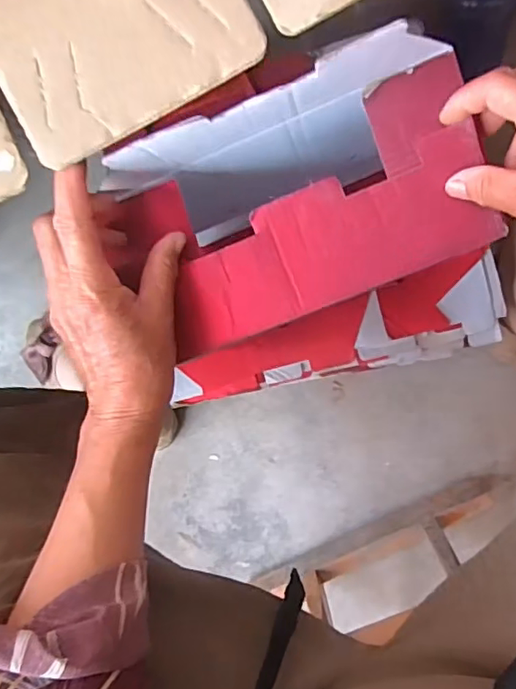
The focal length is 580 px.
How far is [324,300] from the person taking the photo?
39.0 cm

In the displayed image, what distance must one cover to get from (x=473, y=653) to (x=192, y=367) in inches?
16.58

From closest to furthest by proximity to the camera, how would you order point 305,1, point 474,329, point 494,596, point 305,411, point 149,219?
1. point 305,1
2. point 494,596
3. point 149,219
4. point 474,329
5. point 305,411

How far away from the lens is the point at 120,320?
13.41 inches

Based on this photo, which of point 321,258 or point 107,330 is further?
point 321,258

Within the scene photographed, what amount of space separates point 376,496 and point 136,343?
47.3 centimetres

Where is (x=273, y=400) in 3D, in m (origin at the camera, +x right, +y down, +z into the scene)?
(0.022, 0.075, 0.752)

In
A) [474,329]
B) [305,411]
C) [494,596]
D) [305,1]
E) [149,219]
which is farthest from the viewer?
[305,411]

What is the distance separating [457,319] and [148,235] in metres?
0.353

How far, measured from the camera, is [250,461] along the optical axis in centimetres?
75.2

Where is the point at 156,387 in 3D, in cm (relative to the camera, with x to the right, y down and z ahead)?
(-6.1, 2.7, 35.2)

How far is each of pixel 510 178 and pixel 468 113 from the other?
5.1 centimetres

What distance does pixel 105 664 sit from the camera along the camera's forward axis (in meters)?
0.276

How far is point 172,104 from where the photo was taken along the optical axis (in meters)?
0.320

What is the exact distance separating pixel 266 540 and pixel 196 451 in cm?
14.8

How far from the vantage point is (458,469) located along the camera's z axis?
27.87 inches

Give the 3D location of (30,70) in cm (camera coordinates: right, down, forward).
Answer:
(-12.0, -14.4, 32.1)

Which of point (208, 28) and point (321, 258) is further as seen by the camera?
point (321, 258)

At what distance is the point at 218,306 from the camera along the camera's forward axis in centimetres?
39.3

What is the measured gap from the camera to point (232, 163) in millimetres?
421

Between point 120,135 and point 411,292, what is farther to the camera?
point 411,292

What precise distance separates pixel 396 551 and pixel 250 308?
462 mm

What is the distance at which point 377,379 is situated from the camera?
2.420 ft
